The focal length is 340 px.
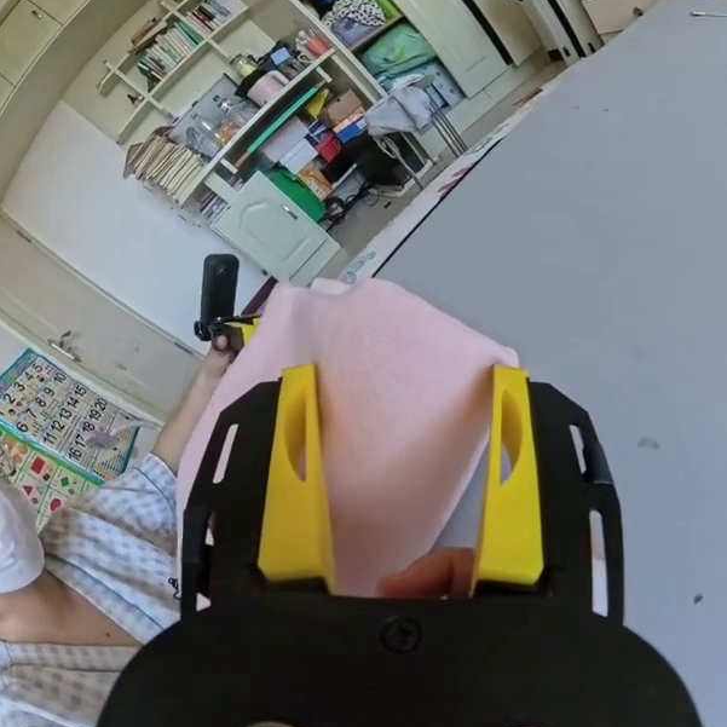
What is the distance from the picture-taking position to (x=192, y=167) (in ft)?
5.872

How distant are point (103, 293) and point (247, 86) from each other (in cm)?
204.1

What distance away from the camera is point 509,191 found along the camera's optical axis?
1.047 feet

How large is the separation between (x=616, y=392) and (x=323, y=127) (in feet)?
8.872

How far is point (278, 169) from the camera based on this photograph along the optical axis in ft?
7.158

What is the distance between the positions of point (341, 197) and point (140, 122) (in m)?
1.765

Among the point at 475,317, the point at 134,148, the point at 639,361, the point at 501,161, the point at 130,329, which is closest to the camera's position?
the point at 639,361

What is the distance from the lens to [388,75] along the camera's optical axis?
1813 mm

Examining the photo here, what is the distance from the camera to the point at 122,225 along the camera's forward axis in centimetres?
231.2

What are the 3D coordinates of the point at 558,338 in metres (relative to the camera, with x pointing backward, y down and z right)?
(-0.196, -0.017, 0.124)

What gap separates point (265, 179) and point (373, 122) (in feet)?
2.736

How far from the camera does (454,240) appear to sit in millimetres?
329

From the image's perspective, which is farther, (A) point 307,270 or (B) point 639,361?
(A) point 307,270

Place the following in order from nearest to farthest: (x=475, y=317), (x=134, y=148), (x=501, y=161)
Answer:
1. (x=475, y=317)
2. (x=501, y=161)
3. (x=134, y=148)

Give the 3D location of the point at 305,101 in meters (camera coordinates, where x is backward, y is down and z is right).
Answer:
(-1.808, -1.667, -0.412)

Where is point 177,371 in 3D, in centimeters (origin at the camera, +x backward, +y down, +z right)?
(-268.3, 6.4, -158.5)

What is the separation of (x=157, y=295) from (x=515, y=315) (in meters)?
3.180

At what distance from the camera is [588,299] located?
0.192 m

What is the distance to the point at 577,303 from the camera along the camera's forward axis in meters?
0.197

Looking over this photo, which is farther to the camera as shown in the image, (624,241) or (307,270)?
(307,270)

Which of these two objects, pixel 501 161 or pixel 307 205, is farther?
pixel 307 205

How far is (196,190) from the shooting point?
78.41 inches

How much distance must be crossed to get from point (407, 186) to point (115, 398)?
2.249 meters
